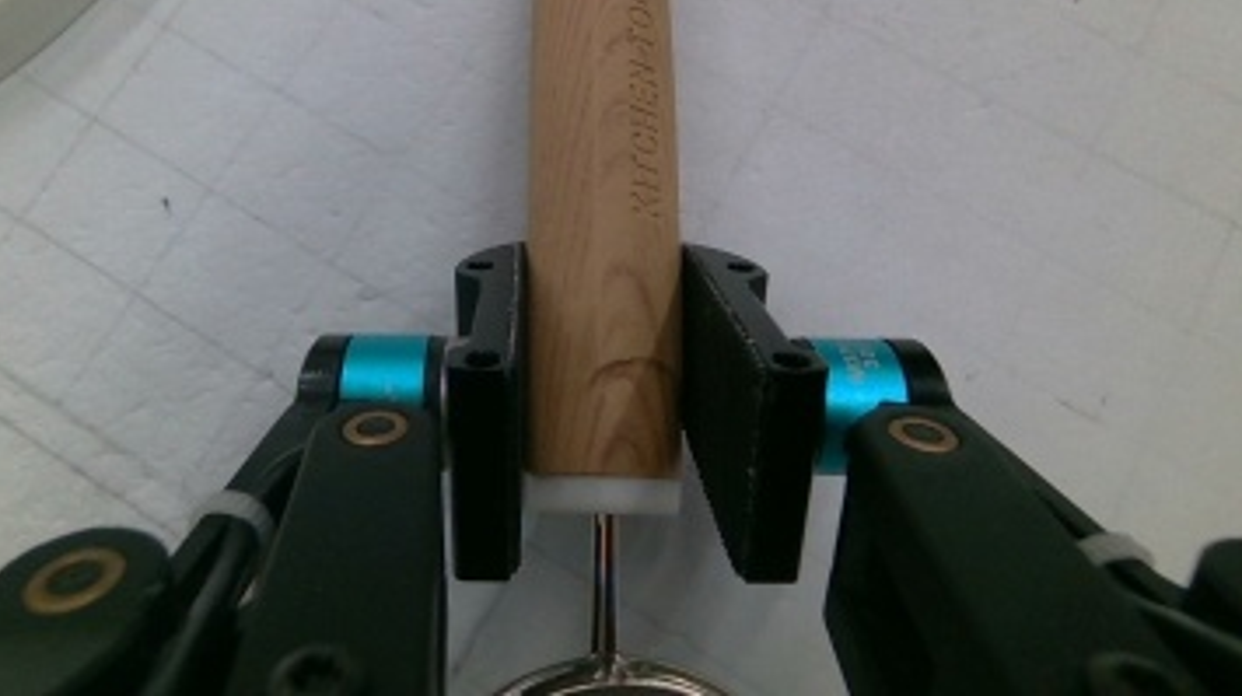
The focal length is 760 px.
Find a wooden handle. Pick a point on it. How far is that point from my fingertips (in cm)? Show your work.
Where the fingertips would meet: at (597, 326), depth ~ 11.4 cm
Wooden handle: at (607, 232), depth ~ 8.2 cm
Forward = object depth - fingertip depth = 8.2 - 11.4 = -3.2 cm
Right of the fingertips ~ -0.2 cm
Down from the fingertips ~ -1.2 cm
Straight-line distance = sqrt(forward**2 + right**2 + down**2) = sqrt((-3.2)**2 + (-0.2)**2 + (-1.2)**2) = 3.4 cm
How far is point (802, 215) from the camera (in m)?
0.119
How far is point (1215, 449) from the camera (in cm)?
11.2
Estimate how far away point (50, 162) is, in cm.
12.4
